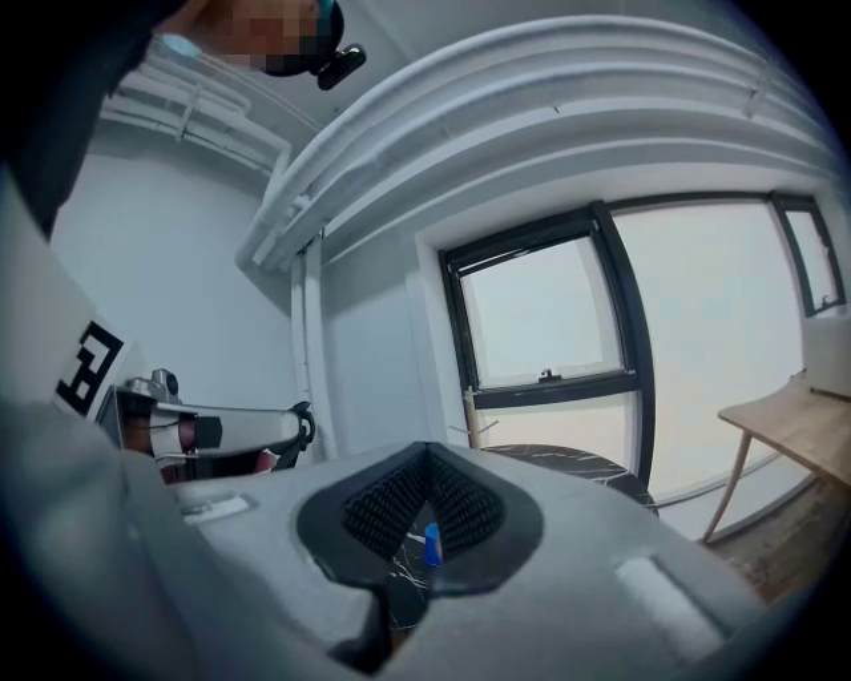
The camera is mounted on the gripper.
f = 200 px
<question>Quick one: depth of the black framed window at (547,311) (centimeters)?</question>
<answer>98.1 centimeters</answer>
